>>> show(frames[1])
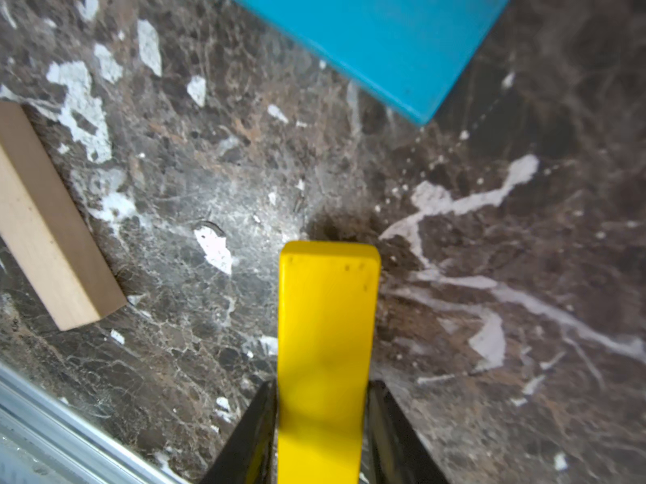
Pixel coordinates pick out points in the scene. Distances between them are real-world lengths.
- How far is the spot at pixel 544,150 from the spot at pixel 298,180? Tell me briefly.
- About 7.2 centimetres.
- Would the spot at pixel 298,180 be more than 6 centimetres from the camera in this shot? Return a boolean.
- True
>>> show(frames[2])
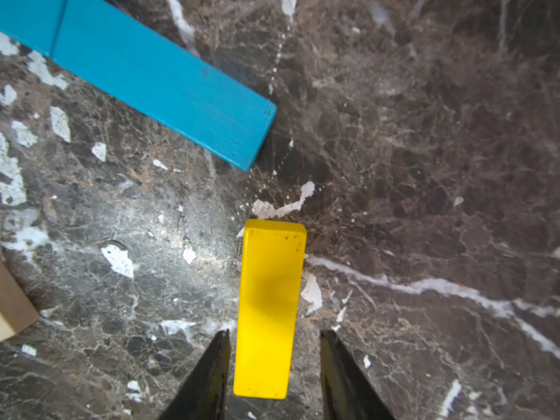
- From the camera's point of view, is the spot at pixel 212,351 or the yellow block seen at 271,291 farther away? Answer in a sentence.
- I'd go with the yellow block seen at 271,291.
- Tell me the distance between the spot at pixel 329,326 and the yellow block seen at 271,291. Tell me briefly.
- Close to 5.4 centimetres.
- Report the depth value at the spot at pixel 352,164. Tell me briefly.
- 11.9 centimetres, roughly.
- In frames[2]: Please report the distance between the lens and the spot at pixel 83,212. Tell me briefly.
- Roughly 12.1 centimetres from the viewpoint.
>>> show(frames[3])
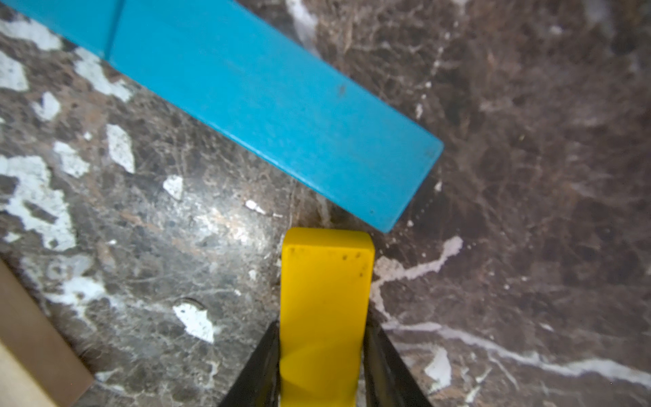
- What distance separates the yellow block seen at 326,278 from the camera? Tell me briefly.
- 7.5 centimetres or so.
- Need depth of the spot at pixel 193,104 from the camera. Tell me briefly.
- 6.2 centimetres, roughly.
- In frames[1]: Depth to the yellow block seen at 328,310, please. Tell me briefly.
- Roughly 7.9 centimetres.
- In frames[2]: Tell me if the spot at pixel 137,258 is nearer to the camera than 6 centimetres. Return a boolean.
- False
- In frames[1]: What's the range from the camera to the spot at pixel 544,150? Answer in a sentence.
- That's 7.6 centimetres.
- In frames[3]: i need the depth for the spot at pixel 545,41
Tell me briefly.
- 7.0 centimetres from the camera.
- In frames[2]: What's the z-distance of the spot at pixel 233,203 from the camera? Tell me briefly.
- 12.2 centimetres or so.
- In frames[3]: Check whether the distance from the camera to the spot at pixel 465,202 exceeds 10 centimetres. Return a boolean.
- False
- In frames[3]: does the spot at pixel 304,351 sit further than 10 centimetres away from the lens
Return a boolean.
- False
